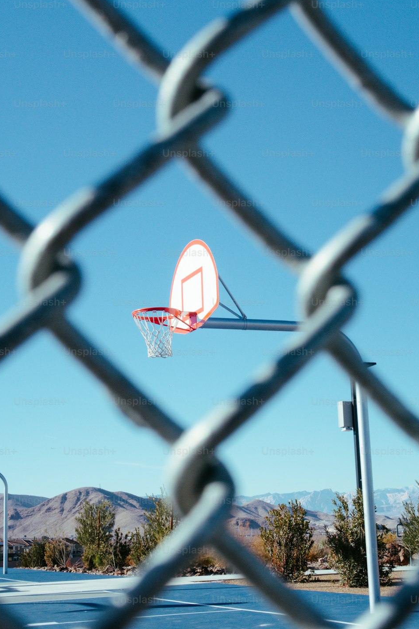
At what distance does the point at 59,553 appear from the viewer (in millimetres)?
30643

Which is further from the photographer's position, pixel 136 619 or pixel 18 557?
pixel 18 557

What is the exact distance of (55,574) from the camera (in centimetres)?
2568

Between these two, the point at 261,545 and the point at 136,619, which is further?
the point at 261,545

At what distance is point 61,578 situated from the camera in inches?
917

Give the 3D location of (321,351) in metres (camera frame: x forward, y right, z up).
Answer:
(0.81, 0.14, -0.05)

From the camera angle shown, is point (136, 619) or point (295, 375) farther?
point (295, 375)

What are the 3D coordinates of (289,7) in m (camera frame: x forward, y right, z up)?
(0.86, 0.10, 0.40)

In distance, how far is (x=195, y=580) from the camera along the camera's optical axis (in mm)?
21161

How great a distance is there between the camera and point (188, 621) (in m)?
11.7

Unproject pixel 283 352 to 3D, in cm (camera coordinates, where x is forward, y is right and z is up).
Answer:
(76, 8, -4)

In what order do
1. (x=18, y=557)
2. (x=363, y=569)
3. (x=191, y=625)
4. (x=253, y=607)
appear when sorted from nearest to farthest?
(x=191, y=625) < (x=253, y=607) < (x=363, y=569) < (x=18, y=557)

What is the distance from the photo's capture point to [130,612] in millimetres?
606

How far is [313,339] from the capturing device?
0.79m

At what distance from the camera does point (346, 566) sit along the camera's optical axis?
57.0 feet

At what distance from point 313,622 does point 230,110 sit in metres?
0.60

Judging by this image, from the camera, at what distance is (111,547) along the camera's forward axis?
89.1 ft

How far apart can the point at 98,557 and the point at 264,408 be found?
28.7 m

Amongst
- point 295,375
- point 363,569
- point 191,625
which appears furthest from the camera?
point 363,569

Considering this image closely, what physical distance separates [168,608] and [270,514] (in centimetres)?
691

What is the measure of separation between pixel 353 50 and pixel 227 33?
0.25m

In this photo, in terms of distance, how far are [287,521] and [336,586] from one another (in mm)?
2300

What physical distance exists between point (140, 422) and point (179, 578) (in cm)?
2303
